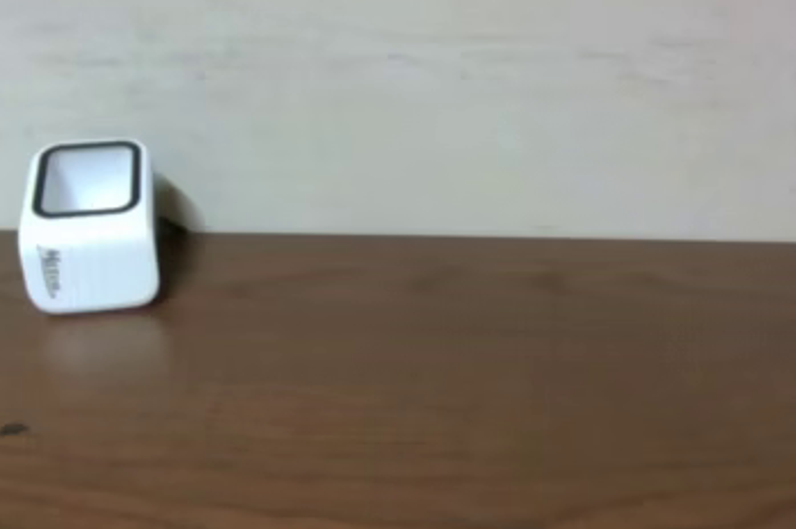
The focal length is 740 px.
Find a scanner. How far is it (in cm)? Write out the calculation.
Position in the image: (92, 224)
Edges: (19, 231), (154, 222)
Span in the image = sqrt((154 - 19)^2 + (231 - 222)^2) = 135 px
Physical span ≈ 8.6 cm
Distance from the camera = focal length * physical span / span in the image = 740 * 8.6 / 135 = 47.1 cm
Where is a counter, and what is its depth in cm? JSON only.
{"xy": [537, 459], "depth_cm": 37.0}
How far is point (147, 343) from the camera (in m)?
0.474
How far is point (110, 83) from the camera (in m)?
0.572
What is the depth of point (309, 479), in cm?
36.0
